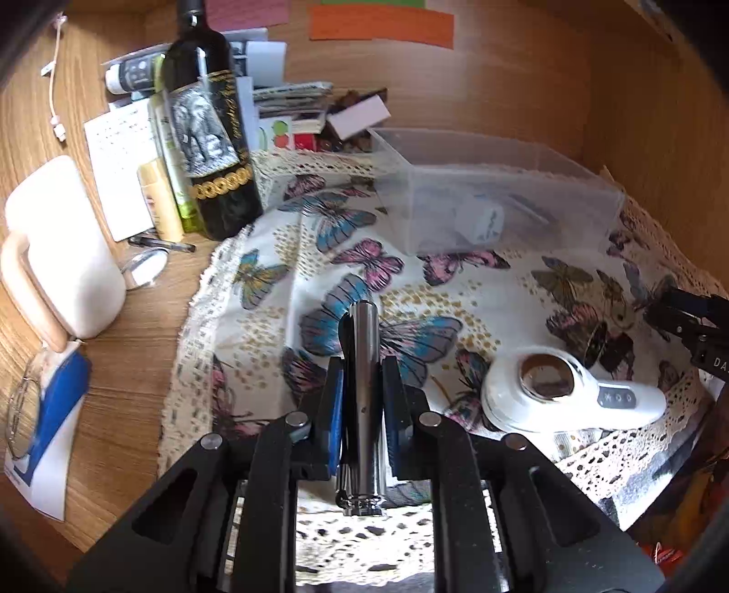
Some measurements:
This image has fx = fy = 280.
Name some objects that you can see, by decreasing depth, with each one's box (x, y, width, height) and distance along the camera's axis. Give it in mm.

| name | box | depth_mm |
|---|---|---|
| black pen | [128, 236, 68, 17] | 263 |
| beige tube | [138, 158, 46, 84] | 217 |
| clear plastic box | [370, 128, 254, 127] | 178 |
| dark wine bottle | [162, 0, 100, 241] | 171 |
| butterfly print cloth | [160, 157, 563, 370] | 151 |
| white handheld device | [481, 346, 185, 86] | 96 |

